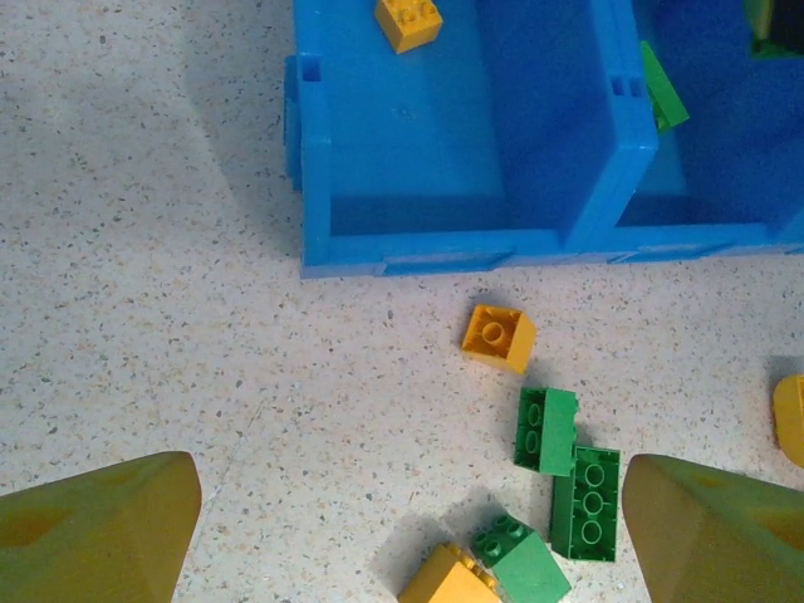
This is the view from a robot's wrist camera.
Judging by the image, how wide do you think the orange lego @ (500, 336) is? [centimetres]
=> 4.0
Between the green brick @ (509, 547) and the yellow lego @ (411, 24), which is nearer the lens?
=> green brick
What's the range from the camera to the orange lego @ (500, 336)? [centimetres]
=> 29.8
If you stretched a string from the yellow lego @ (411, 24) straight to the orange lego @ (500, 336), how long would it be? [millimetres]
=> 205
